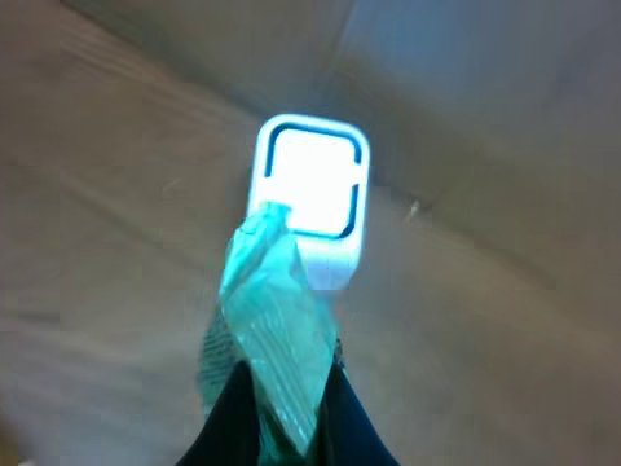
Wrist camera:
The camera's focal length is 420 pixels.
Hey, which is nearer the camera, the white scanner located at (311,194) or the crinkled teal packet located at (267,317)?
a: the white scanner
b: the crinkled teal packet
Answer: b
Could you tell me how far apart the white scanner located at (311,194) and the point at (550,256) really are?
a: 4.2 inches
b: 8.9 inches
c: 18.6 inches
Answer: b
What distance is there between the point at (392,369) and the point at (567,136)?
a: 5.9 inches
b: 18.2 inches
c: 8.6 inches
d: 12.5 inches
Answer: c
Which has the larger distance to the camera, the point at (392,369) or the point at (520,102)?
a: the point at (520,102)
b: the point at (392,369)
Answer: b
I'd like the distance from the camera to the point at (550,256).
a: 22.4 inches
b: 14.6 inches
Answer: b
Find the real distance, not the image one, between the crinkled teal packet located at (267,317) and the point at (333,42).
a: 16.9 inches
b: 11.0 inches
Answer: b
